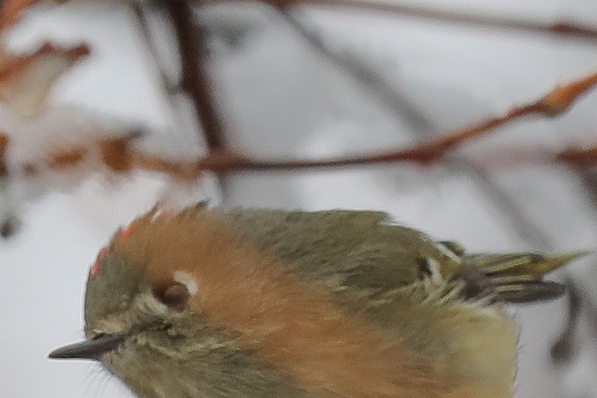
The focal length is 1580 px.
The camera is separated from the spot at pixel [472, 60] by 0.333 m.
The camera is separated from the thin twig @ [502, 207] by 0.305 m.
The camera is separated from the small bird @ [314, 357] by 0.239 m.
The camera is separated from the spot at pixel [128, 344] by 0.241 m.
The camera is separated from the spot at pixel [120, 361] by 0.242 m.
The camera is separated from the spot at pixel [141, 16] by 0.305 m.
